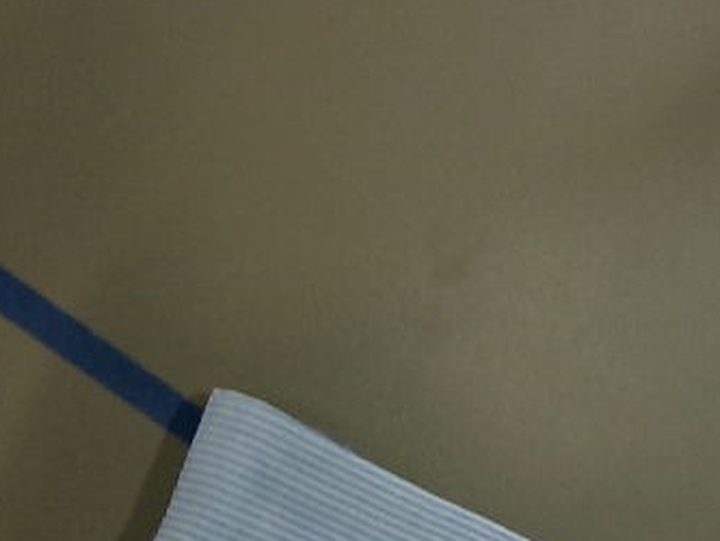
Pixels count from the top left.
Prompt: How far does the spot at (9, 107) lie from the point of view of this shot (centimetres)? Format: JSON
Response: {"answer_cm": 27.4}

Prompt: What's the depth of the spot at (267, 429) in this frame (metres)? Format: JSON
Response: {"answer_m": 0.280}

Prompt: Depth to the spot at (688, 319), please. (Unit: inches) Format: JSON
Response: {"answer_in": 14.3}

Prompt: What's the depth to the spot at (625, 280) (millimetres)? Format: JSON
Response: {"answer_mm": 353}

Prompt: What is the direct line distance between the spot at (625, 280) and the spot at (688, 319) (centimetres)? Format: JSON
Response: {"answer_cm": 3.2}

